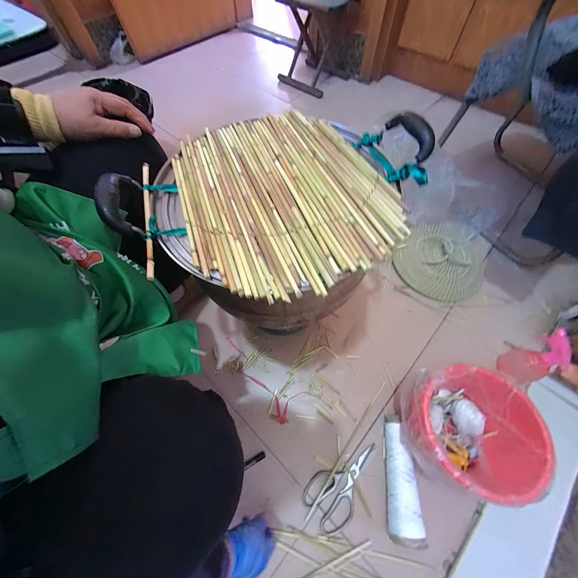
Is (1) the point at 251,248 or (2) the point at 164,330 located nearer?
(1) the point at 251,248

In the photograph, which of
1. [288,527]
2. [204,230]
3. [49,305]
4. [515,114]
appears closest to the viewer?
[49,305]

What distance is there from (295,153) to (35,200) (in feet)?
1.288

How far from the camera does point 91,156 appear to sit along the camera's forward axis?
0.375 metres

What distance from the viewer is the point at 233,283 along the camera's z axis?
280mm

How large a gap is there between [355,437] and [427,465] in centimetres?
15.8

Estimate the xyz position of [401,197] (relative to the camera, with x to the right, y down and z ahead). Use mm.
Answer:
(155, -126, 336)

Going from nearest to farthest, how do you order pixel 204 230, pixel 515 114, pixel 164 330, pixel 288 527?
1. pixel 204 230
2. pixel 164 330
3. pixel 288 527
4. pixel 515 114

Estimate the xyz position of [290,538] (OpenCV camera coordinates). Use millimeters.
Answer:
(4, 524, 512)

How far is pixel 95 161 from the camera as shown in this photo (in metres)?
0.380

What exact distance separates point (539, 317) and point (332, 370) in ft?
2.099

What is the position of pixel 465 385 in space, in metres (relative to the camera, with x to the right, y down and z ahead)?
(0.396, 0.217, 0.546)

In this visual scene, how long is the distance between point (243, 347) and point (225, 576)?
0.437 meters

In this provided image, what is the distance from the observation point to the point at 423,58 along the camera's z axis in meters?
1.293

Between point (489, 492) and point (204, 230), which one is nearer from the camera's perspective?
point (204, 230)

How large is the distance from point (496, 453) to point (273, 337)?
56.2 cm

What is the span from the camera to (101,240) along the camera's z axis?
0.388 m

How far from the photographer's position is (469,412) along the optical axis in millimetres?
544

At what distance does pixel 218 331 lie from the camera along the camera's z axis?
2.404 ft

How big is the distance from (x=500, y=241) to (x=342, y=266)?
904 mm

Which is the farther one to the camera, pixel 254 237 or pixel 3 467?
pixel 254 237

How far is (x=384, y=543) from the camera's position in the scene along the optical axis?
1.661 ft

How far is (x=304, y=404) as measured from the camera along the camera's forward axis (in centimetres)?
63.4
